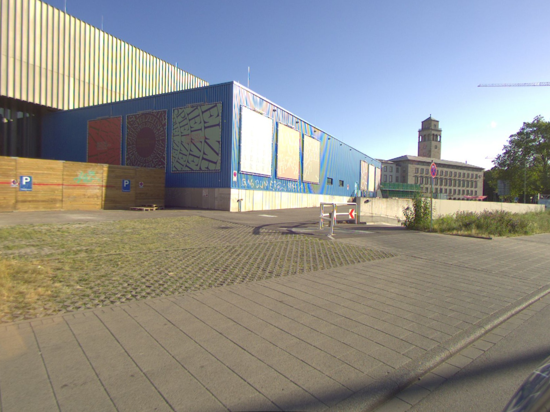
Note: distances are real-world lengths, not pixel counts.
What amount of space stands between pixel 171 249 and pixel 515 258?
8491 mm

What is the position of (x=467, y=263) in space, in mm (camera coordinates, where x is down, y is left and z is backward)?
(1253, -4337, -7768)

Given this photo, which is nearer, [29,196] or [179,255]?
[179,255]

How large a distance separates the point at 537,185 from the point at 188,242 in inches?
3659

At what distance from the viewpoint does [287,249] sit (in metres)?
8.39

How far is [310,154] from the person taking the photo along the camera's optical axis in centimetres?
3345

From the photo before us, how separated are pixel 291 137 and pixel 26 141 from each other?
2452 centimetres

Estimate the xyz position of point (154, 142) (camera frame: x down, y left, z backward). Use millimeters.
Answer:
(-4470, 8877, -25006)

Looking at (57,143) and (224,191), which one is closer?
(224,191)

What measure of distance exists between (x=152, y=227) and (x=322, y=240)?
570cm

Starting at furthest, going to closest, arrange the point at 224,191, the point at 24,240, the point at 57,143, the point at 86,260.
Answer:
the point at 57,143
the point at 224,191
the point at 24,240
the point at 86,260

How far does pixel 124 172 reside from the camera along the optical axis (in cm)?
1992

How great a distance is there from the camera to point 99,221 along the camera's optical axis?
12640 mm

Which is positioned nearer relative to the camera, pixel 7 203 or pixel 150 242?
pixel 150 242

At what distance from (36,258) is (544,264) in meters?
10.8

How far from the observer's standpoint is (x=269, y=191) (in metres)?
26.4

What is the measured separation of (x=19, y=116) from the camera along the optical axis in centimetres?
3206

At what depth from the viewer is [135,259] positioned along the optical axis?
21.1 feet

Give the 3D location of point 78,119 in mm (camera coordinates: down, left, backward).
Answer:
(-7312, 17176, -29497)

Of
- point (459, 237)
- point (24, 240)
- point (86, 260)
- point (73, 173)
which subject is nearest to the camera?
point (86, 260)

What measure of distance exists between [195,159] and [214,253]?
1682 centimetres

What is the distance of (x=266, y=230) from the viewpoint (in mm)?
12015

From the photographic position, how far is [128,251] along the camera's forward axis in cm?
699
